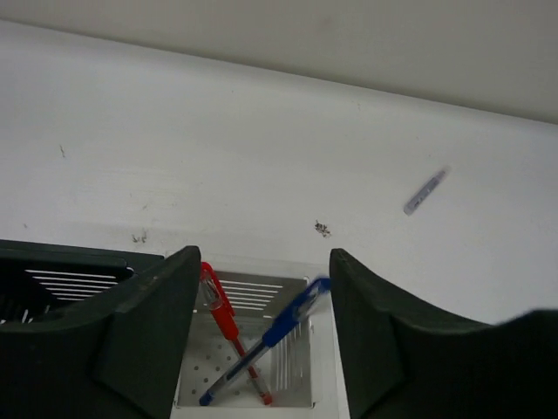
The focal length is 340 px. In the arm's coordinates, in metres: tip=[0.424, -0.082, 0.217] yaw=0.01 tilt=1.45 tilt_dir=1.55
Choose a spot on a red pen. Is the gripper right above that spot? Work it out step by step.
Red pen: at (220, 305)
Where the gripper would land: (231, 311)
Error right in the picture ≈ -0.009 m
Error up in the picture ≈ 0.001 m
Picture right, in the arm's axes = (cos(yaw), sin(yaw)) = (cos(0.01), sin(0.01)) = (1.000, 0.010)
Picture up, in the arm's axes = (-sin(yaw), cos(yaw)) = (-0.010, 1.000)
Move = error right · picture right + error up · picture up = -0.009 · (1.000, 0.010) + 0.001 · (-0.010, 1.000) = (-0.009, 0.001) m
New position = tip + move = (0.424, -0.082) + (-0.009, 0.001) = (0.415, -0.081) m
Length of the move = √((-0.009)² + 0.001²) = 0.009 m
Lined up (within 0.02 m)? 0.009 < 0.02, so yes
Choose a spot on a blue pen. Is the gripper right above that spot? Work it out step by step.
Blue pen: at (295, 312)
Where the gripper would land: (231, 311)
Error right in the picture ≈ 0.036 m
Error up in the picture ≈ -0.003 m
Picture right, in the arm's axes = (cos(yaw), sin(yaw)) = (cos(0.01), sin(0.01)) = (1.000, 0.010)
Picture up, in the arm's axes = (-sin(yaw), cos(yaw)) = (-0.010, 1.000)
Move = error right · picture right + error up · picture up = 0.036 · (1.000, 0.010) + (-0.003) · (-0.010, 1.000) = (0.036, -0.003) m
New position = tip + move = (0.424, -0.082) + (0.036, -0.003) = (0.460, -0.085) m
Length of the move = √(0.036² + (-0.003)²) = 0.036 m
Lined up (within 0.02 m)? 0.036 ≥ 0.02, so no
